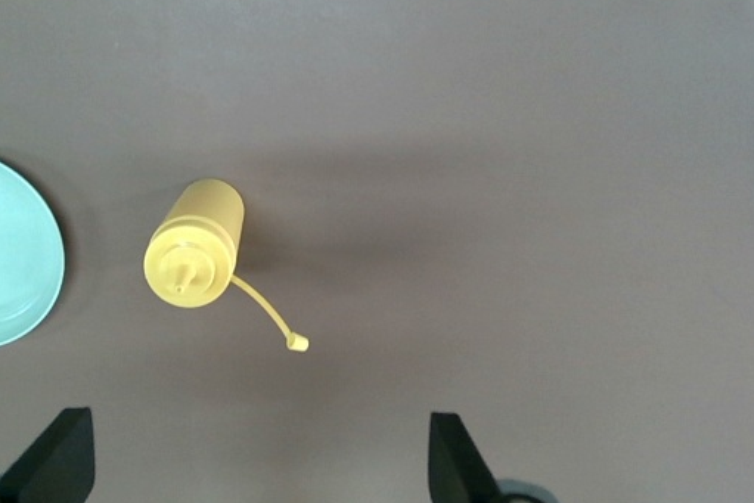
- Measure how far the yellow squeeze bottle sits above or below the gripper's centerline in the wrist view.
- up 0.3 in
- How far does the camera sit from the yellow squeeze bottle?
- 15.4 in
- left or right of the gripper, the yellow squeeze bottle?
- left
